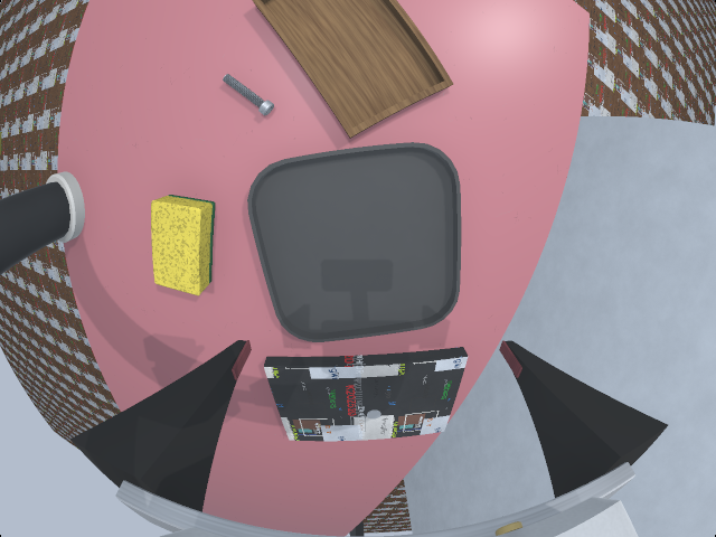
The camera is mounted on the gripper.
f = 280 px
distance from the book seen at 364,387 to the bolt seen at 250,95 is roughly 0.321m
Out of the book seen at 364,387 and the bolt seen at 250,95, the one further from the camera is the book.
Comparing how far the coin seen at 374,414 and the tray seen at 359,239 are from the camera, the farther is the coin.
